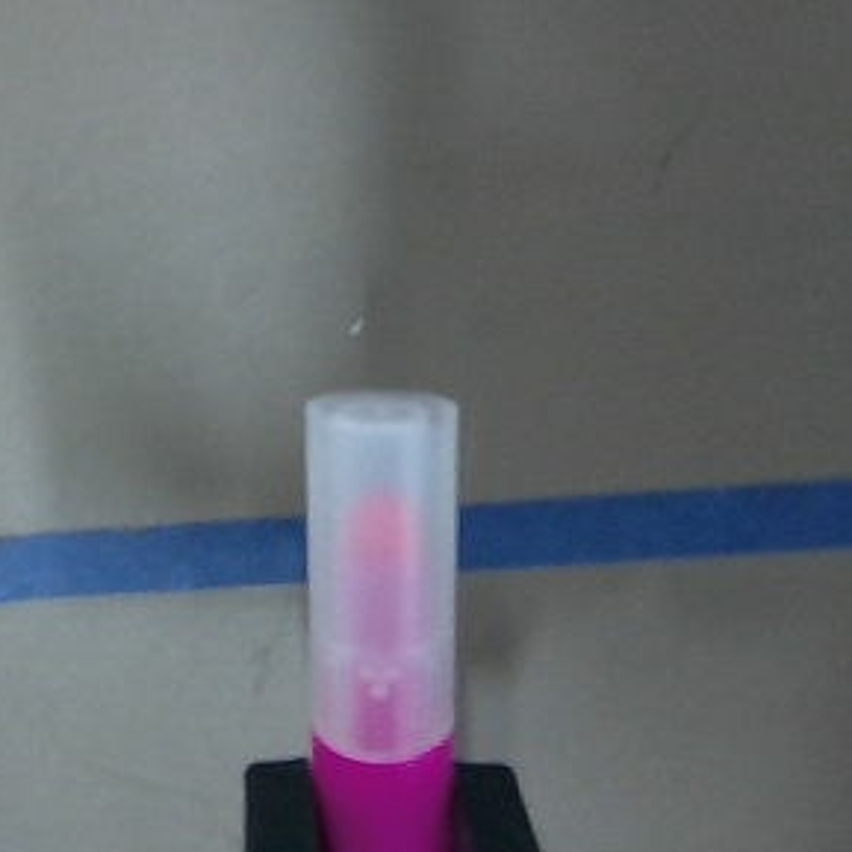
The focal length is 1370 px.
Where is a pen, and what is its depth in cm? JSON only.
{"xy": [378, 449], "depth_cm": 14.4}
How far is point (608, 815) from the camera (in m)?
0.202
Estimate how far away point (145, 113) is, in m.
0.189
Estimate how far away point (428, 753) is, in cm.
14.7
